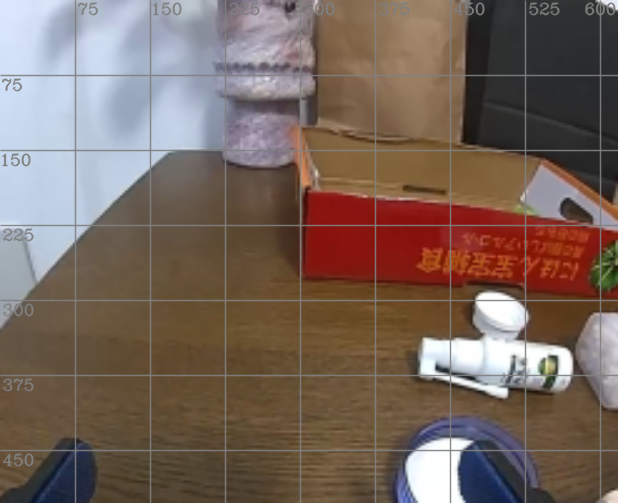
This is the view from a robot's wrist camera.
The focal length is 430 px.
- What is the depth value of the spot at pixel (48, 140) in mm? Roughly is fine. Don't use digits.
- six hundred forty millimetres
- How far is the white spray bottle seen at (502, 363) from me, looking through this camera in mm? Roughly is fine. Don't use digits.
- two hundred seventeen millimetres
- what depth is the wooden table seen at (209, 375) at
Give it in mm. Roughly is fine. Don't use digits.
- two hundred twenty-four millimetres
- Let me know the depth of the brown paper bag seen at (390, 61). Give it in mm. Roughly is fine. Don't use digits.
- five hundred thirty-two millimetres
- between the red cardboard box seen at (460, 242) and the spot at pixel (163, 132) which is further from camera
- the spot at pixel (163, 132)
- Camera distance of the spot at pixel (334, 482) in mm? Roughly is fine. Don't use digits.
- one hundred seventy millimetres
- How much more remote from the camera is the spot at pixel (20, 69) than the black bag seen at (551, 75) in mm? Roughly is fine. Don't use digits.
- ninety-six millimetres
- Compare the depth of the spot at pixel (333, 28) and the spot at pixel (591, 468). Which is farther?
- the spot at pixel (333, 28)
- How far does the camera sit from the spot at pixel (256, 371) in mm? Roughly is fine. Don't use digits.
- two hundred thirty millimetres
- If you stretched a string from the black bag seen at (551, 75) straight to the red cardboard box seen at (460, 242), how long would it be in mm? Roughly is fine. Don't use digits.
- three hundred sixty-five millimetres
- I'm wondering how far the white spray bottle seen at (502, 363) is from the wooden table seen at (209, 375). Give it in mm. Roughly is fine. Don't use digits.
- one hundred sixty-four millimetres
